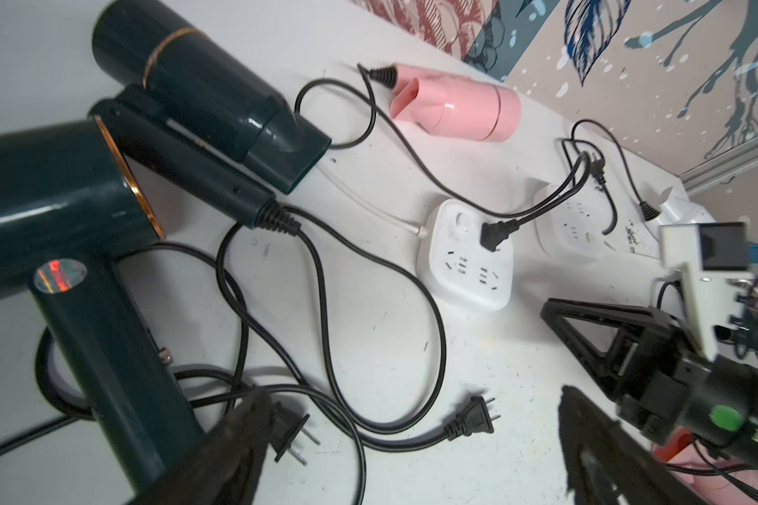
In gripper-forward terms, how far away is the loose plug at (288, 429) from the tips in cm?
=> The loose plug at (288, 429) is 6.2 cm ahead.
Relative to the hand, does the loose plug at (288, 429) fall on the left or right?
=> Left, no doubt.
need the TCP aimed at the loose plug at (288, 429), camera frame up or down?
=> Down, in its own frame.
